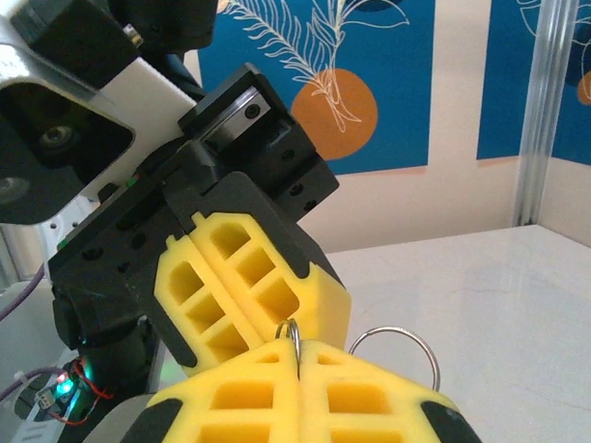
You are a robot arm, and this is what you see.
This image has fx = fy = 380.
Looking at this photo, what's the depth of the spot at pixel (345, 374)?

Approximately 7.3 centimetres.

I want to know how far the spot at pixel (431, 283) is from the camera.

Approximately 57.9 centimetres.

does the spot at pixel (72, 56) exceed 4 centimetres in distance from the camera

Yes.

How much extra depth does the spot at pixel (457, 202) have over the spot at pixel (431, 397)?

72.2 centimetres behind.

